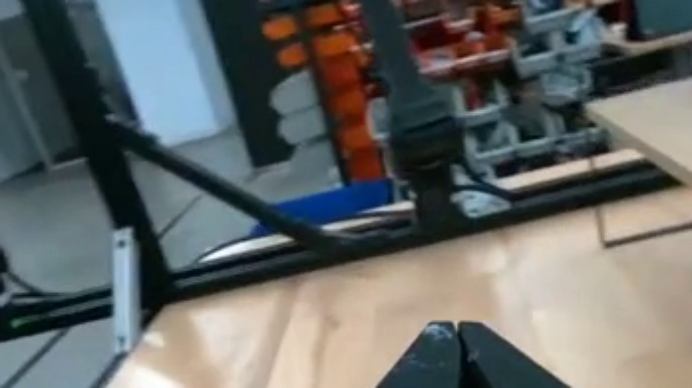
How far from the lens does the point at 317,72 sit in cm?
286.7

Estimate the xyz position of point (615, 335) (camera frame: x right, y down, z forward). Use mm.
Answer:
(212, 111, 482)

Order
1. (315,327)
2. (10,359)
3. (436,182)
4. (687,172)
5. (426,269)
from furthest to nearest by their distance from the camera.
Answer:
(10,359), (436,182), (426,269), (315,327), (687,172)

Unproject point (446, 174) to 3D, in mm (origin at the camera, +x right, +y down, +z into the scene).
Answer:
(121, -23, 760)

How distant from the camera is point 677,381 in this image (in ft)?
1.352

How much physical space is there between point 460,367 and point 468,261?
2.052 ft

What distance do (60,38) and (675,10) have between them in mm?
2052

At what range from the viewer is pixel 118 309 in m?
0.753

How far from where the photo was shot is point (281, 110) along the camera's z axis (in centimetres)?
303.8

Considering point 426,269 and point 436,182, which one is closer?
point 426,269

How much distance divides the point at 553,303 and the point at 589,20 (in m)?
1.916

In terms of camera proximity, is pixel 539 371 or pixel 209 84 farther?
pixel 209 84

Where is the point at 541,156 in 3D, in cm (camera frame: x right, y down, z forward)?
(73.1, -13.9, 234.6)

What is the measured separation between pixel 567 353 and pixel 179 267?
57.2 centimetres

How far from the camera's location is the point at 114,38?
16.954ft

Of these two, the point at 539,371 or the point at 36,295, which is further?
the point at 36,295

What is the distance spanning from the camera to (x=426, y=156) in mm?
741

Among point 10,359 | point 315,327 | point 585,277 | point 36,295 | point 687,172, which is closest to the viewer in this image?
point 687,172

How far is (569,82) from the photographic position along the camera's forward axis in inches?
88.42

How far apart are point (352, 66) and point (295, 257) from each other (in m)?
2.116

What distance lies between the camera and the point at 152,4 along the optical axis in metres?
5.100

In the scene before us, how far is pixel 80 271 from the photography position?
3178 millimetres

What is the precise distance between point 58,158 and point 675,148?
5003 millimetres
